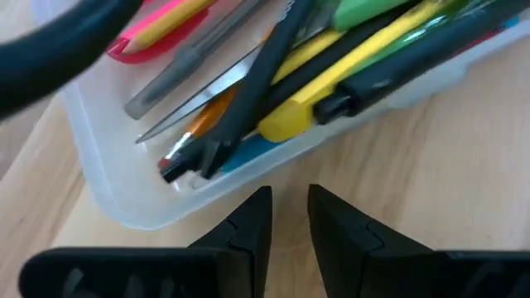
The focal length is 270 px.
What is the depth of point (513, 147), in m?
0.111
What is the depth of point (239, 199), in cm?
11.8
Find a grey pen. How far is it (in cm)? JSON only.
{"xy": [188, 59], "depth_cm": 13.3}
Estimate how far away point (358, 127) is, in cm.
12.0
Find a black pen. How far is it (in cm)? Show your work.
Location: (370, 84)
Opposite edges: (412, 43), (428, 70)
Size in pixels = sqrt((428 - 412)^2 + (70 - 43)^2) = 31 px
Actual size ≈ 1.0 cm
Depth = focal length * actual size / size in pixels = 270 * 1.0 / 31 = 8.7 cm
